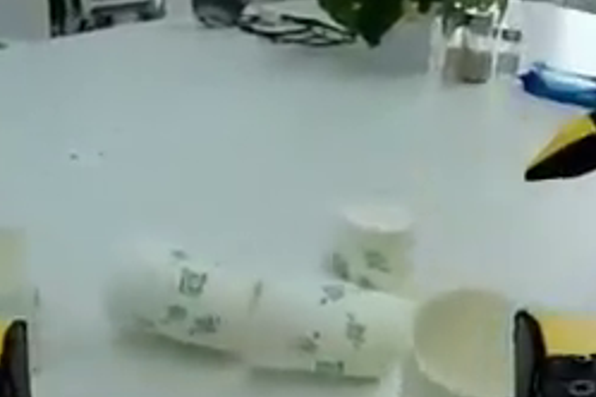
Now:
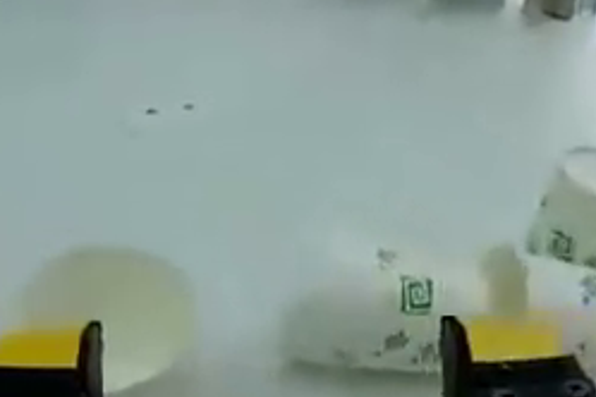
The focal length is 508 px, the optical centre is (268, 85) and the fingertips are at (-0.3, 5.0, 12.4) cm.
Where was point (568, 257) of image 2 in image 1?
[345, 275]
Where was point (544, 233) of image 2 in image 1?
[331, 255]
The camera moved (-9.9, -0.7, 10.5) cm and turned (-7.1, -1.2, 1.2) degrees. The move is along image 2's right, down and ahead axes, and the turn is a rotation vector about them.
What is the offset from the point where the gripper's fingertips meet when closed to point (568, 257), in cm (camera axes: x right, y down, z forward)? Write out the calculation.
In image 1: (345, 275)
Lens distortion: too large to triangulate
Depth ~ 22.4 cm
Right of the camera ~ 15.9 cm
Down from the camera ~ 9.1 cm
Offset = (right, down, depth) - fingertips = (15.9, 9.1, 22.4) - (-0.3, 5.0, 12.4) = (16.2, 4.1, 10.0) cm
Between the fingers? no
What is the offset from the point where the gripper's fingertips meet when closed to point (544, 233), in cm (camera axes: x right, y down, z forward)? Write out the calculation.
In image 1: (331, 255)
Lens distortion: too large to triangulate
Depth ~ 24.0 cm
Right of the camera ~ 15.1 cm
Down from the camera ~ 8.1 cm
Offset = (right, down, depth) - fingertips = (15.1, 8.1, 24.0) - (-0.3, 5.0, 12.4) = (15.4, 3.1, 11.6) cm
Between the fingers? no
